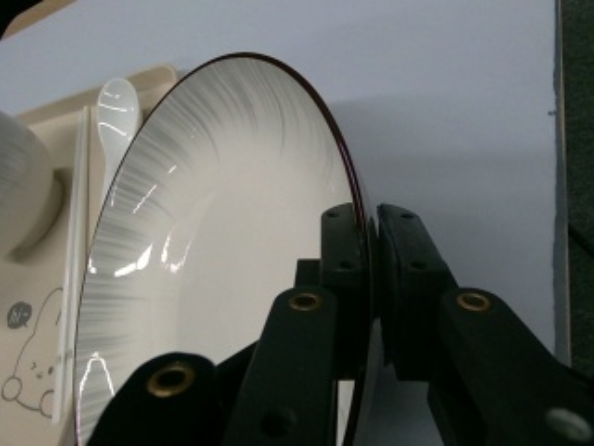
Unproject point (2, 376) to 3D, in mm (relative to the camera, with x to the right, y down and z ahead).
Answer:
(-189, 99, 277)

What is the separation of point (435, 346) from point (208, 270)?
0.144 metres

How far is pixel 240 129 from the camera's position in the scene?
0.185m

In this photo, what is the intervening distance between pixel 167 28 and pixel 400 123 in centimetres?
24.3

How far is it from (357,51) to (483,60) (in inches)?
2.66

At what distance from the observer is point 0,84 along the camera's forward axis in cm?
51.2

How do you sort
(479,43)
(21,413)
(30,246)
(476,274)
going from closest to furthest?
(476,274) → (479,43) → (21,413) → (30,246)

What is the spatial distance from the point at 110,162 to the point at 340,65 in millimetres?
167

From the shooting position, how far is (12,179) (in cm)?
26.6

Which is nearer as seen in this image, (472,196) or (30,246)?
(472,196)

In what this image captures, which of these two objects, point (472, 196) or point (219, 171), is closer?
point (472, 196)

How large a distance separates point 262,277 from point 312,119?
7.1cm

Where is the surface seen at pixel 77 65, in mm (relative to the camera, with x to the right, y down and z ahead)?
(-212, -152, 408)

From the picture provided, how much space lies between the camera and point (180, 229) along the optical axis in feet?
0.705

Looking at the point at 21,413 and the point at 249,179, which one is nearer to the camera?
the point at 249,179

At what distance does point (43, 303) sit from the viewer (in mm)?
281

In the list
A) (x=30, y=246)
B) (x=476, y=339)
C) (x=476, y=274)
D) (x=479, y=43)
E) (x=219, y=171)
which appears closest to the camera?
(x=476, y=339)

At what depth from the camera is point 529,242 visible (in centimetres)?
13.2

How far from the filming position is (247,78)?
0.168 meters

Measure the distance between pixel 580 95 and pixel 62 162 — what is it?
0.860 meters

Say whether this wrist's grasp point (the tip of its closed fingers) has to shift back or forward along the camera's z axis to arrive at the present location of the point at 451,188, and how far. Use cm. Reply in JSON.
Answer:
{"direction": "forward", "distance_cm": 4.3}

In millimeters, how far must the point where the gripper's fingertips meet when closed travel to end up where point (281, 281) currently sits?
67

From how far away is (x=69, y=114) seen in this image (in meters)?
0.371

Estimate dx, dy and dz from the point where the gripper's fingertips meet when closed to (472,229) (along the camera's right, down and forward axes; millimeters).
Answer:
(46, -4, 33)

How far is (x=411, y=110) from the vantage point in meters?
0.178

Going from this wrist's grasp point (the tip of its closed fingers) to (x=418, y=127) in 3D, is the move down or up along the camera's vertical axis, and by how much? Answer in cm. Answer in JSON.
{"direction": "up", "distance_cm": 4.8}

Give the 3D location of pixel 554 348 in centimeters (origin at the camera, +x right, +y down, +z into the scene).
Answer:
(7.9, 3.9, 11.7)
